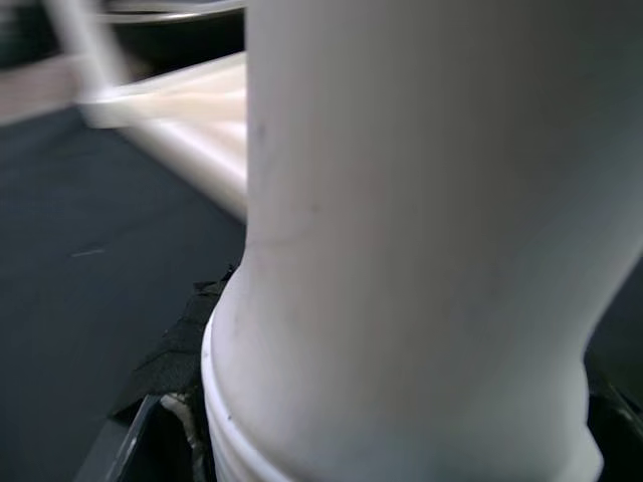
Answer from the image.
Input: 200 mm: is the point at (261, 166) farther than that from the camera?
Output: no
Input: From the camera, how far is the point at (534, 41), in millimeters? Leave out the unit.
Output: 44
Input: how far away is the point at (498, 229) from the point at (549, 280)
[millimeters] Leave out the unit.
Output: 12
